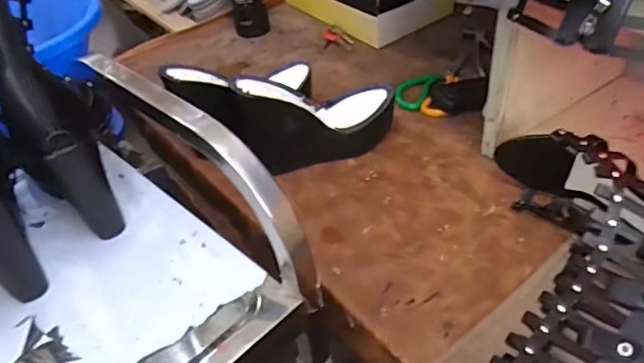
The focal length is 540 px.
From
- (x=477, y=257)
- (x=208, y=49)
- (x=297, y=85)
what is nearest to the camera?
(x=477, y=257)

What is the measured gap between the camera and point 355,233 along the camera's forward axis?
2.086 feet

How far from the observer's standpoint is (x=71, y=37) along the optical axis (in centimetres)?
67.3

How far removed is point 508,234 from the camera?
0.607m

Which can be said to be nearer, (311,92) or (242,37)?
(311,92)

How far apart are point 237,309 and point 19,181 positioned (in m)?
0.375

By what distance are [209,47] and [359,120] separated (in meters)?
0.426

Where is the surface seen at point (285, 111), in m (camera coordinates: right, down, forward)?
(-0.046, -0.088, 0.682)

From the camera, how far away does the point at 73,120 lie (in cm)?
51.9

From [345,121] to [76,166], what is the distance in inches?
13.32

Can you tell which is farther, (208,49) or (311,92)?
(208,49)

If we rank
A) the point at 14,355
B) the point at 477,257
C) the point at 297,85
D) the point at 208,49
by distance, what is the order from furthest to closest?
the point at 208,49, the point at 297,85, the point at 477,257, the point at 14,355

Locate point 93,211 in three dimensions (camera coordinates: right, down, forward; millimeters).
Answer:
(-246, 32, 588)

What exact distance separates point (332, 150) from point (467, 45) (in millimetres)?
359

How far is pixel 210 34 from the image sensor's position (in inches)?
41.70

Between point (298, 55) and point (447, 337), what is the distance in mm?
613

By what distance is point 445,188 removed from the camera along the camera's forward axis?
68.1 centimetres

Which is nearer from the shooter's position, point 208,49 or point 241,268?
point 241,268

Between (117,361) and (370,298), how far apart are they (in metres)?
0.250

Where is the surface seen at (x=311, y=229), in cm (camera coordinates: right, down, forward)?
(-1.3, 5.7, 64.4)

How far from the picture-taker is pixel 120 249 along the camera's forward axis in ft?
1.973

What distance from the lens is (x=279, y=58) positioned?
976 millimetres

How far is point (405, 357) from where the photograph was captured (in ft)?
1.662
